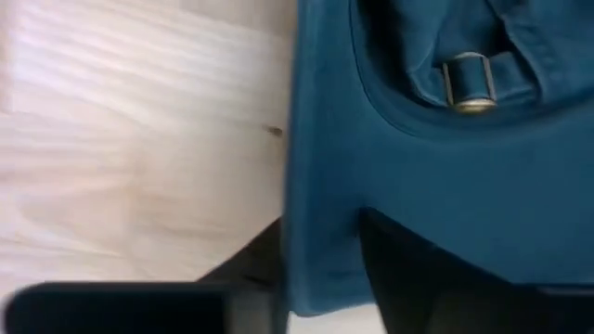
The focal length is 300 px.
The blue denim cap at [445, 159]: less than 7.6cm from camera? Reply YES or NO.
NO
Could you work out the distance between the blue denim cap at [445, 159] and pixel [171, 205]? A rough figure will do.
12cm
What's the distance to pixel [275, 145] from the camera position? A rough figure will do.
13cm
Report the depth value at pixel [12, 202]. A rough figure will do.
12cm
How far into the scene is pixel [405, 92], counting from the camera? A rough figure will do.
12cm
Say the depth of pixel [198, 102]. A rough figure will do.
13cm
